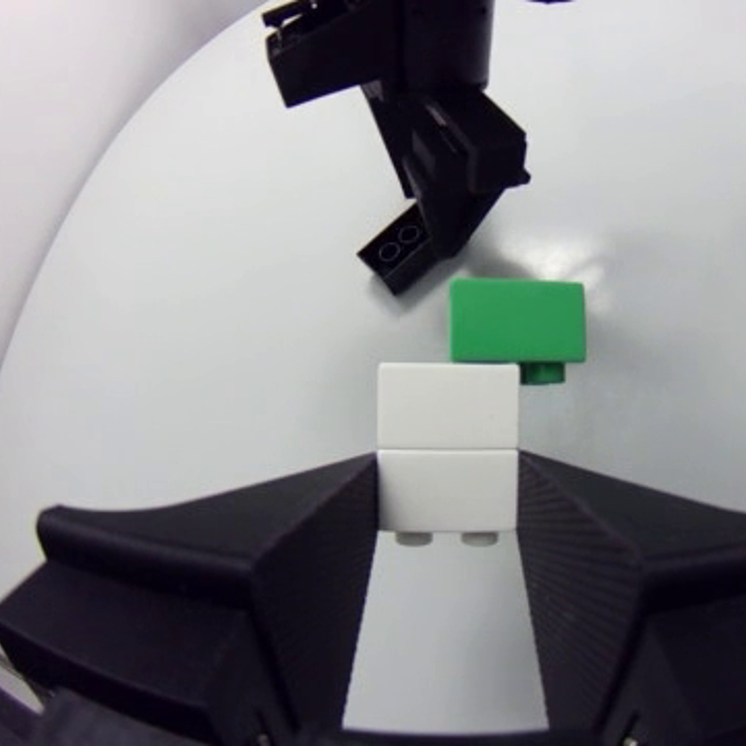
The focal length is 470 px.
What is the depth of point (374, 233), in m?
0.316
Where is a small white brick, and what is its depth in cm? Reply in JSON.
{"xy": [446, 488], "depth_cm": 10.3}
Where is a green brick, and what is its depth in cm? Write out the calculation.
Position in the image: (514, 318)
Edge pixels: (450, 321), (583, 321)
Span in pixels = 583 - 450 = 133 px
Actual span ≈ 3.2 cm
Distance = focal length · actual span / span in pixels = 470 · 3.2 / 133 = 11.3 cm
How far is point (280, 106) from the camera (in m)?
0.435
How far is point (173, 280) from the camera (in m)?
0.366
